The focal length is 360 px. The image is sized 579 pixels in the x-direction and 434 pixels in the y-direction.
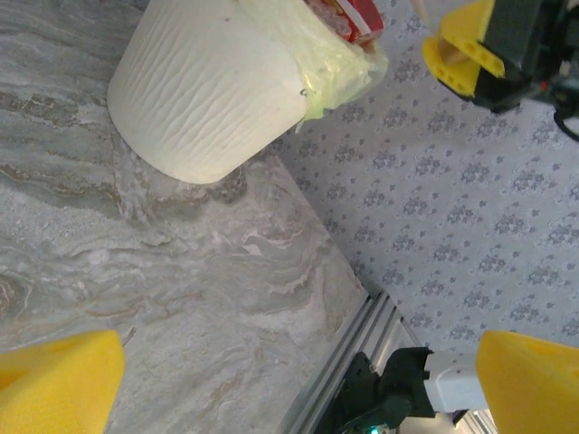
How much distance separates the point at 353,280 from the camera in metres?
0.74

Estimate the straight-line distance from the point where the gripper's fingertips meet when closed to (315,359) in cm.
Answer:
49.1

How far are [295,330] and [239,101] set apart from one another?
13.52 inches

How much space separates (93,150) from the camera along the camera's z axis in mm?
440

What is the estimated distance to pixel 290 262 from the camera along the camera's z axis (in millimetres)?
618

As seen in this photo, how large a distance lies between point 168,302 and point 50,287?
0.401 feet

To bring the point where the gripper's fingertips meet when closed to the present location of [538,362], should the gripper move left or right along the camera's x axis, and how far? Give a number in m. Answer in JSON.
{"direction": "right", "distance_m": 0.048}

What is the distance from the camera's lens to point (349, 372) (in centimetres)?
58.6

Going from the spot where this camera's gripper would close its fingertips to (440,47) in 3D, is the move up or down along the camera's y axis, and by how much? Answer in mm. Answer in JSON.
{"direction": "up", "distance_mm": 190}

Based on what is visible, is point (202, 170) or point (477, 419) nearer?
point (202, 170)

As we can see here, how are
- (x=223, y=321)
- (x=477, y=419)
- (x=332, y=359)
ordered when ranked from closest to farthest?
(x=223, y=321) < (x=332, y=359) < (x=477, y=419)

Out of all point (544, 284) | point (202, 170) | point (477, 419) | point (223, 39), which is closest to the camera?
point (223, 39)

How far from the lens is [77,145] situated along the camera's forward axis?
42.7 cm

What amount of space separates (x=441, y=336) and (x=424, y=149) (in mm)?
416

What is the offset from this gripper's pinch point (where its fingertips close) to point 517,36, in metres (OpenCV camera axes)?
(0.163, -0.168, 0.164)

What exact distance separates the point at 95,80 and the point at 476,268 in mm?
745

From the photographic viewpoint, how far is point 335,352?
0.59m

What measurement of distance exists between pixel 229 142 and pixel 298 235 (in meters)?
0.27

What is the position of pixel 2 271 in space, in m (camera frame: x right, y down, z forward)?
(-0.261, 0.048, 0.314)

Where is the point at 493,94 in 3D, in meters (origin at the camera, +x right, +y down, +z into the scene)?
(0.180, -0.111, 0.318)

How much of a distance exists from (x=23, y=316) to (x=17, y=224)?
0.09 m

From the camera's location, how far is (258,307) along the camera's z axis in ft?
1.68

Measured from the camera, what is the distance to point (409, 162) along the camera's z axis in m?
0.72

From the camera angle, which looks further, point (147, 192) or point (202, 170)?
point (202, 170)

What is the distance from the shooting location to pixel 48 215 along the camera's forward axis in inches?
14.37

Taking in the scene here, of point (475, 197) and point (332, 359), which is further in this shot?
point (475, 197)

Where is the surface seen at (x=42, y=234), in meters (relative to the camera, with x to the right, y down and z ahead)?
(-0.252, 0.017, 0.351)
